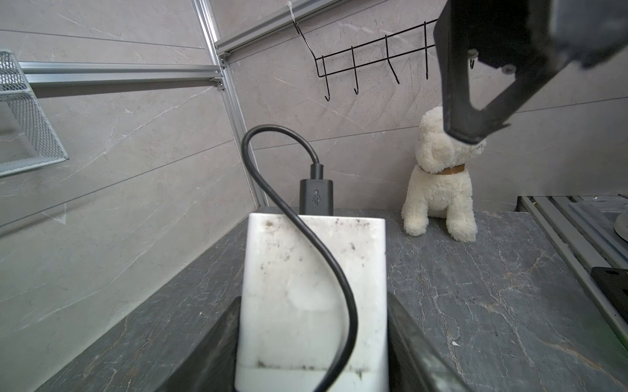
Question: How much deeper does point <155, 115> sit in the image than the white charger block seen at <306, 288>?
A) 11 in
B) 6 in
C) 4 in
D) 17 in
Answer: D

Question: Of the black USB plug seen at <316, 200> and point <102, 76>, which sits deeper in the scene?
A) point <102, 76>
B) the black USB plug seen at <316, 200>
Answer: A

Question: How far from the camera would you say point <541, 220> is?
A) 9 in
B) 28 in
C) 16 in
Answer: C

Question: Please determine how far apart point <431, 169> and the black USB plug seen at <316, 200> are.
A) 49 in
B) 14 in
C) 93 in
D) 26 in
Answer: B

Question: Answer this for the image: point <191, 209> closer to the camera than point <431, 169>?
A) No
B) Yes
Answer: A

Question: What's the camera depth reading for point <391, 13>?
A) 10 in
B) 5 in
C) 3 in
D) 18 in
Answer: D

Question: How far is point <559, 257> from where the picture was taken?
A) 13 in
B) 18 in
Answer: A

